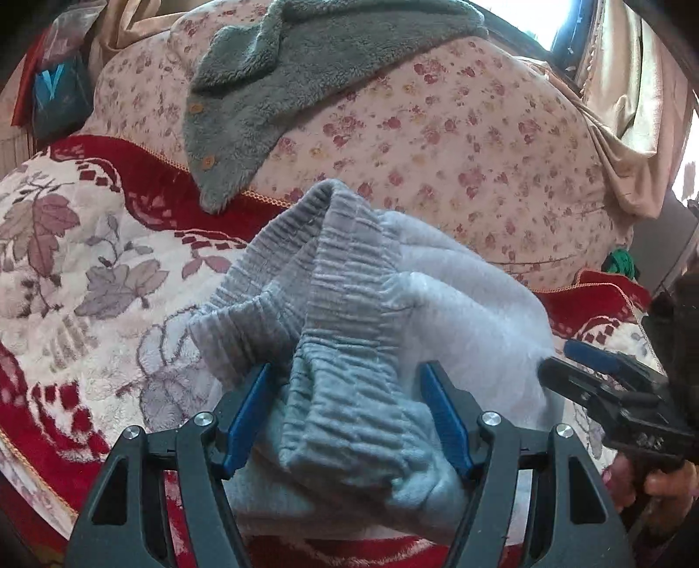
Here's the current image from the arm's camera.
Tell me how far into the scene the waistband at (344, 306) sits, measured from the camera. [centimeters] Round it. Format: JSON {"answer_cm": 11}
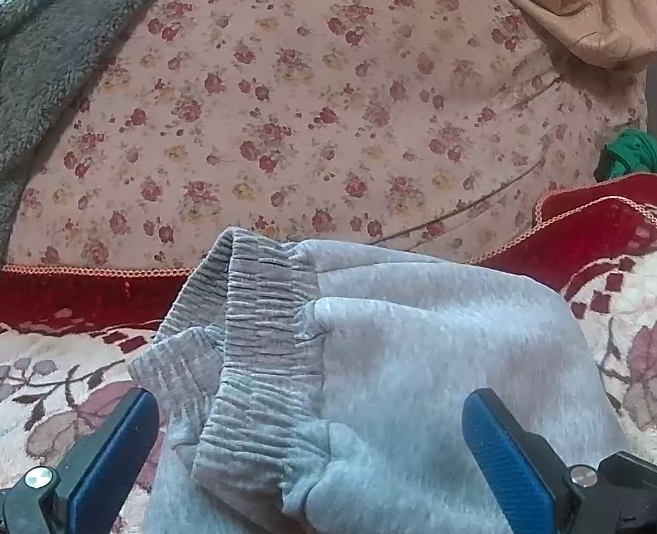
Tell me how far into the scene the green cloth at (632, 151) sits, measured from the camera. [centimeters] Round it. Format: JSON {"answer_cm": 53}
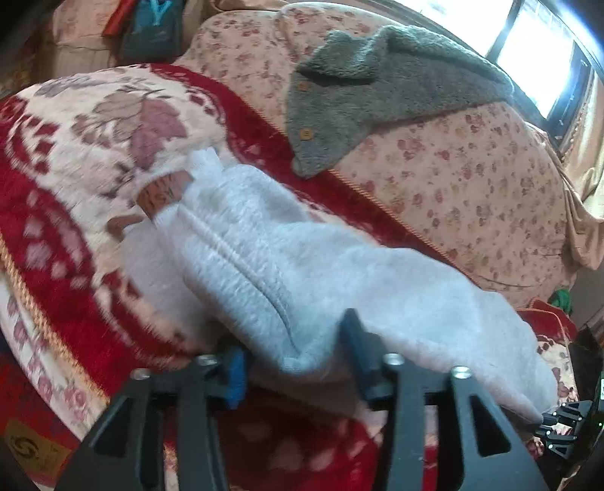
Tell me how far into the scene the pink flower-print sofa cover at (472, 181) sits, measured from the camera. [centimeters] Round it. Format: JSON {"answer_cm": 44}
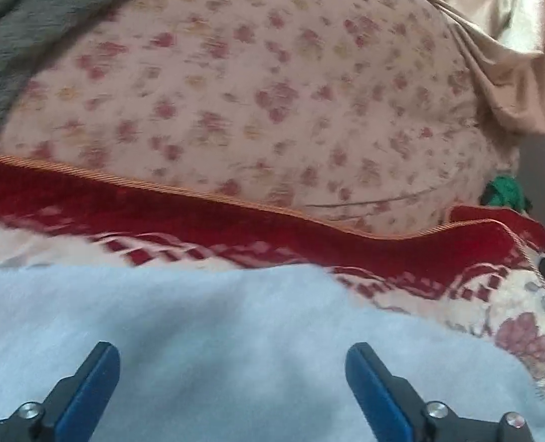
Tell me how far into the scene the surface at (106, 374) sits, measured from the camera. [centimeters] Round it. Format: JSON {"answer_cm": 9}
